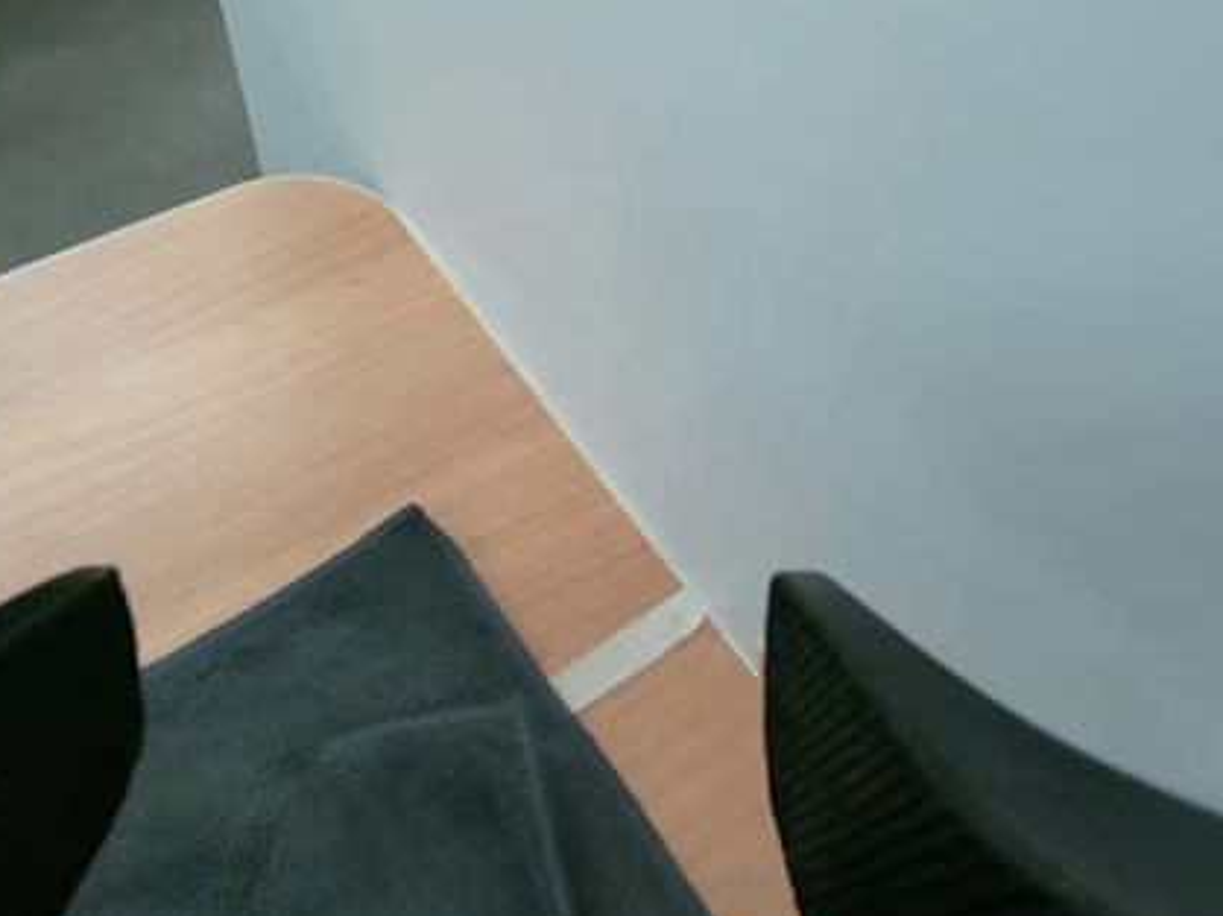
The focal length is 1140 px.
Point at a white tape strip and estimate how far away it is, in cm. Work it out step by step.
Pixel: (677, 616)
Edge pixels: (561, 698), (700, 601)
Apparent size = √((700 - 561)² + (698 - 601)²) = 169 px
Actual size ≈ 4.7 cm
Distance from the camera = focal length × actual size / apparent size = 1140 × 4.7 / 169 = 31.7 cm
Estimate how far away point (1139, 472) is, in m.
0.154
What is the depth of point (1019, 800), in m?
0.069
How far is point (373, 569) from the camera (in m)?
0.307
